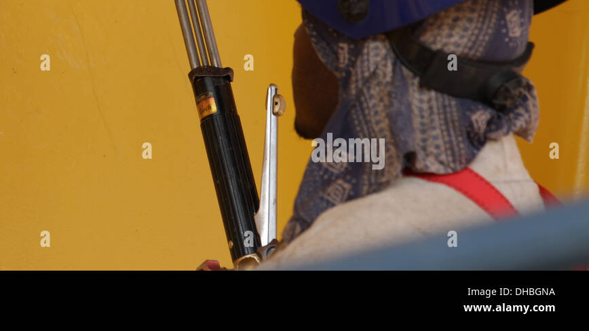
Work out how far the black torch grip at (226, 158) is from the camera's viewpoint. 133.1cm
How much distance lies between the cream shirt at (414, 209) and the black torch grip at (226, 158), point to point? 22.2cm
Tell me how far into the scene the cream shirt at (414, 209) sits, measured from the camera. 116.2cm
